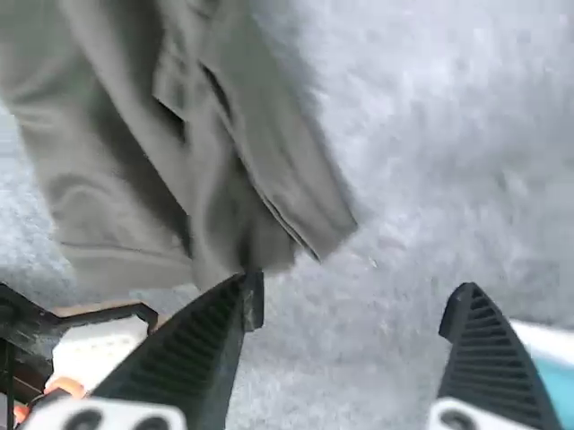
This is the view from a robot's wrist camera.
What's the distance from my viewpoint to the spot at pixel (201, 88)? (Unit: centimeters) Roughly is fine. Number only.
18

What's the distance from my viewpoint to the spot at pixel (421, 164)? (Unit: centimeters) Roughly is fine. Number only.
19

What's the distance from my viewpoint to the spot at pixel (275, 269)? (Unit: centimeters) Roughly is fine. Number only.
23

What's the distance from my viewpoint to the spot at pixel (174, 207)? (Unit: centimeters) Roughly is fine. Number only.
22

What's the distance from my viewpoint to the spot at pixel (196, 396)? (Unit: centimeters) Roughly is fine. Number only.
8

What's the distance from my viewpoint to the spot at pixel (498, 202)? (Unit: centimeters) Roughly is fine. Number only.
20

